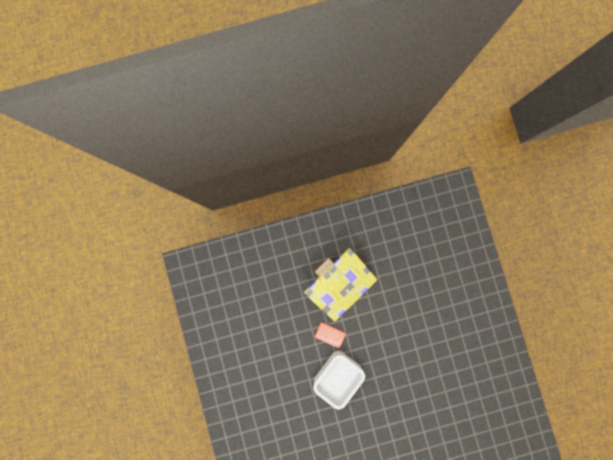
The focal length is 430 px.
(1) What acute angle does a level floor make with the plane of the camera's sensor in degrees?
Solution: 3
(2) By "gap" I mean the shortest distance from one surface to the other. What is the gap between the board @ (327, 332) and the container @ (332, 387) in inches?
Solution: 0.4
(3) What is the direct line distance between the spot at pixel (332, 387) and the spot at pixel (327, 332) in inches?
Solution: 5.3
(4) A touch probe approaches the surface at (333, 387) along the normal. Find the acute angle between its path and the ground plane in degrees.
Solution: 90
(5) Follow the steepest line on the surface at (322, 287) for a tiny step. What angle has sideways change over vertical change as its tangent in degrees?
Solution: 53
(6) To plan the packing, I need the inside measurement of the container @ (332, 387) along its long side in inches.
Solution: 3.8
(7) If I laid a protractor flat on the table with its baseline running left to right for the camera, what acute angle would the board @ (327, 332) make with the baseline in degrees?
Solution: 24
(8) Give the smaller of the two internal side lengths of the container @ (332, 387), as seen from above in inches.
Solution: 3.0
